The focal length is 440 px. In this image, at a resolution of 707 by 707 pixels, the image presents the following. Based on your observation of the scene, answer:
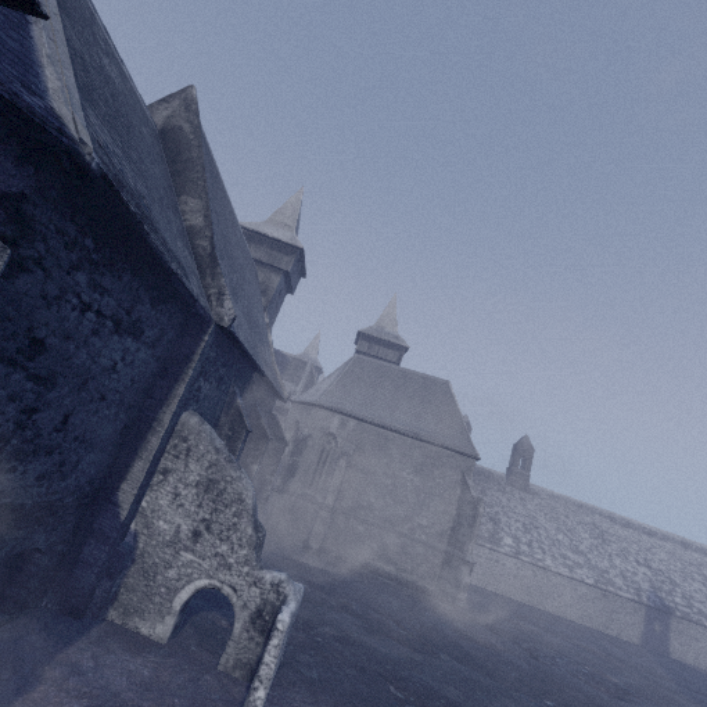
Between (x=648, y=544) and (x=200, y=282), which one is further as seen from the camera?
(x=648, y=544)

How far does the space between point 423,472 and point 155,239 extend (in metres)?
21.7

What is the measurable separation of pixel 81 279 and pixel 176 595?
731cm

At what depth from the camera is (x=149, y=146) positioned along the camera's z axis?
1029 centimetres

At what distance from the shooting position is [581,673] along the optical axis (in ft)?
66.8

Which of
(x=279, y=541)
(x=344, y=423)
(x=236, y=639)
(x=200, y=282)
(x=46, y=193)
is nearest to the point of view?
(x=46, y=193)

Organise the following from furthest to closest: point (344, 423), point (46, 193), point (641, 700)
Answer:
1. point (344, 423)
2. point (641, 700)
3. point (46, 193)

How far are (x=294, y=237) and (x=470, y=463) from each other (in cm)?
1660

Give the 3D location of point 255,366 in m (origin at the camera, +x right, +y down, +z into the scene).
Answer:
(-3.43, 0.41, 15.55)

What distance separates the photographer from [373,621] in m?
16.8

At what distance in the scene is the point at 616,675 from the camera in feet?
72.7

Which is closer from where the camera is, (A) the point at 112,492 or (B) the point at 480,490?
(A) the point at 112,492

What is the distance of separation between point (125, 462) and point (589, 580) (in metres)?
37.0

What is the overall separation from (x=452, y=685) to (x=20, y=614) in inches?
448

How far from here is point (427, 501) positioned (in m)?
25.5

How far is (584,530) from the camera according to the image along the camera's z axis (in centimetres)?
3968

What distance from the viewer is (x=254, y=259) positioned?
25205mm

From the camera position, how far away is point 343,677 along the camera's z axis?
37.8 ft

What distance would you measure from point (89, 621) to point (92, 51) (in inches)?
445

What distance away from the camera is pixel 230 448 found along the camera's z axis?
14516 mm

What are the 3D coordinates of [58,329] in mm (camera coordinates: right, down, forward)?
(-4510, -393, 6729)

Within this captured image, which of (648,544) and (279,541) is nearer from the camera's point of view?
(279,541)

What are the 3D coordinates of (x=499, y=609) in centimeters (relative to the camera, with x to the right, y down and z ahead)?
(894, 1554, 2842)
